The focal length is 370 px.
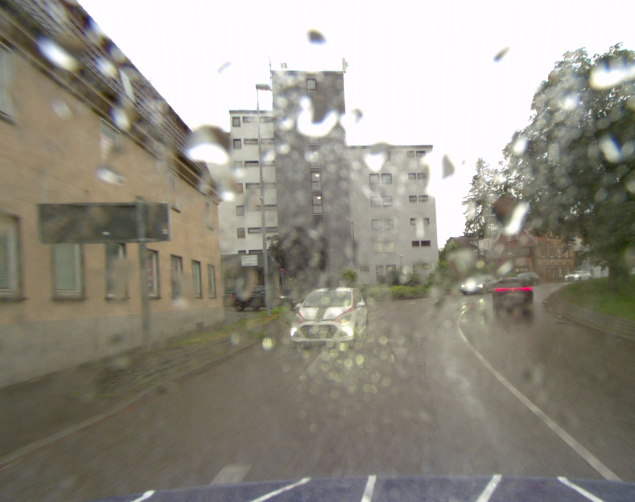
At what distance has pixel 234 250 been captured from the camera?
47.5 metres

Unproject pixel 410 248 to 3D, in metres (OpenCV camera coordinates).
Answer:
(11.62, -0.28, 43.85)

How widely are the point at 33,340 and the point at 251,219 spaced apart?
1599 inches

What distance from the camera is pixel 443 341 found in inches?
385

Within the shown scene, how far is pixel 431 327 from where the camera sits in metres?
12.9

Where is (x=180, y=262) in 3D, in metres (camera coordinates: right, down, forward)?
(-4.81, 0.48, 14.50)

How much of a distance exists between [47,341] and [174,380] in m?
3.06

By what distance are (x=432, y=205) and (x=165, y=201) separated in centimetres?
3650

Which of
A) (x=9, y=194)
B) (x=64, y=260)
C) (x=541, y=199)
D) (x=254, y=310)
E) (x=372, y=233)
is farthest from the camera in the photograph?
(x=372, y=233)

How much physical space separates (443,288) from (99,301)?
2638 centimetres

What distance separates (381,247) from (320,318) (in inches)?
1443

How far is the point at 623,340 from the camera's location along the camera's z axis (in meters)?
7.92

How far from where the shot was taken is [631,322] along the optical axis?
880cm

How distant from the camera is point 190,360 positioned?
7.68 metres

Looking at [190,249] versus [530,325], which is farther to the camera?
[190,249]

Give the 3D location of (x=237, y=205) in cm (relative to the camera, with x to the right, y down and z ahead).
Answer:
(-915, -533, 4812)

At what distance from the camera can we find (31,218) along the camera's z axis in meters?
7.71

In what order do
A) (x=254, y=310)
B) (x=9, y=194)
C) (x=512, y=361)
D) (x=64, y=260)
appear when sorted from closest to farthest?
(x=512, y=361), (x=9, y=194), (x=64, y=260), (x=254, y=310)

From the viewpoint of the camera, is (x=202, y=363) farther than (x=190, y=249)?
No

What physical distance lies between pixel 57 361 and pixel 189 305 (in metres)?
6.74

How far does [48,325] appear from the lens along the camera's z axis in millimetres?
8120

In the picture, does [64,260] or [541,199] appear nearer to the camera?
[64,260]

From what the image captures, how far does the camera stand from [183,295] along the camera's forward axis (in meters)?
14.4
